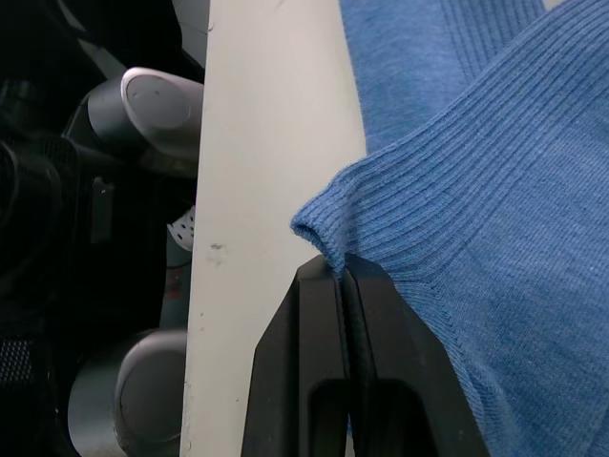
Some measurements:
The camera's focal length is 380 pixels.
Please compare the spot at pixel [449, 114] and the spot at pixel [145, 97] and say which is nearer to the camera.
The spot at pixel [449, 114].
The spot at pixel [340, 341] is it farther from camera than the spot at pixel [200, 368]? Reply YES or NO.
NO.
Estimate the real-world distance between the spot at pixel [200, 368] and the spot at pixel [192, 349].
0.7 centimetres.
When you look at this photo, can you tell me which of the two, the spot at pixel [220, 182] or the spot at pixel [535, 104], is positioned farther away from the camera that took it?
The spot at pixel [220, 182].
